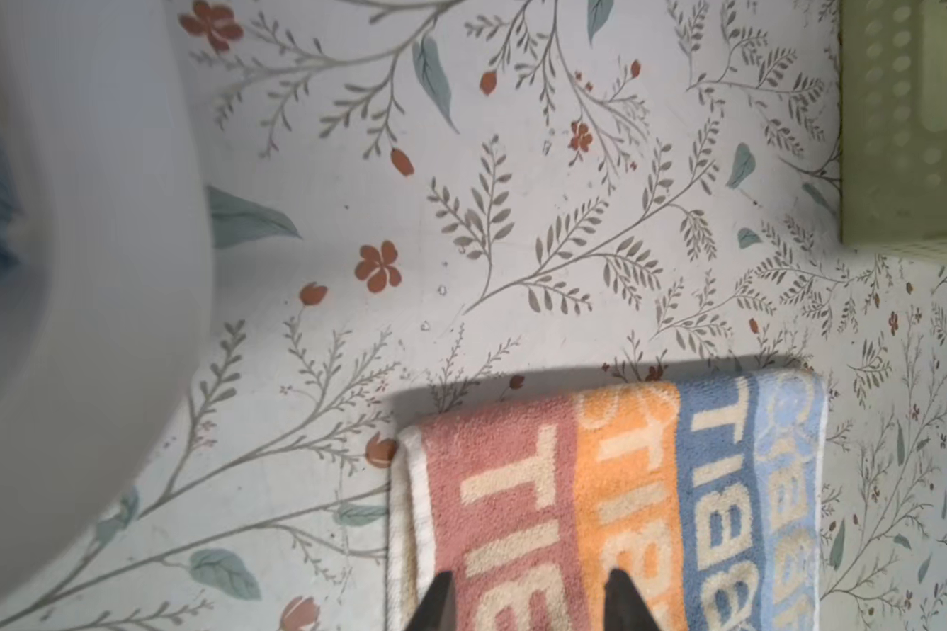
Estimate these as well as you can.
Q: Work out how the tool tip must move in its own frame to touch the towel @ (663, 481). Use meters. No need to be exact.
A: 0.07 meters to the right, 0.08 meters down, 0.11 meters forward
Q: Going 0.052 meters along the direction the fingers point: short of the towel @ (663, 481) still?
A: yes
